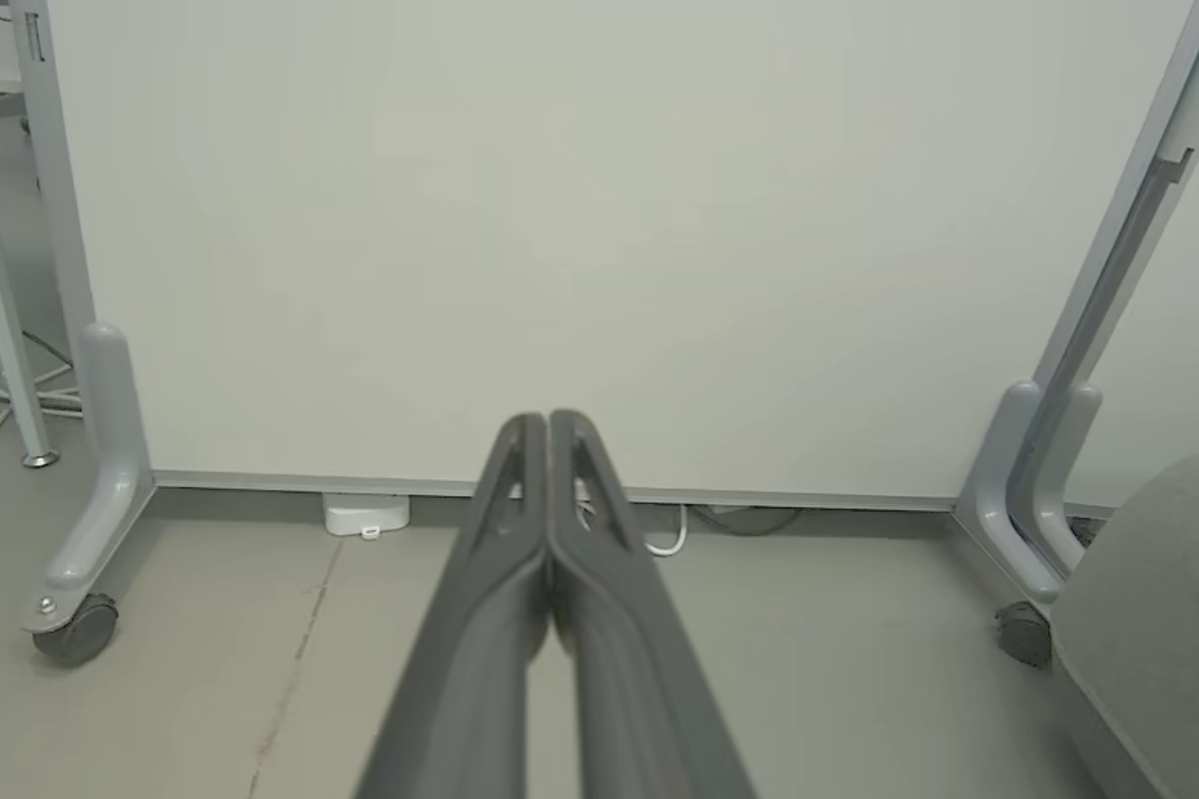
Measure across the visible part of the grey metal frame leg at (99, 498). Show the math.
Physical span ≈ 23.9 cm
Edges: (76, 610), (129, 356)
Span in the image = √((129 − 76)² + (610 − 356)²) = 259 px
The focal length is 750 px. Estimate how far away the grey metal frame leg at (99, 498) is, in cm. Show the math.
Distance = focal length × physical span / span in the image = 750 × 23.9 / 259 = 69.2 cm
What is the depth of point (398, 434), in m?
0.783
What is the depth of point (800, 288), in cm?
74.2
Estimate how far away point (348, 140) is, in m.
0.639
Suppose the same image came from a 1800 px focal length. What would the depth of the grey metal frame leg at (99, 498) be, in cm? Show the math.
Distance = focal length × physical span / span in the image = 1800 × 23.9 / 259 = 166.1 cm
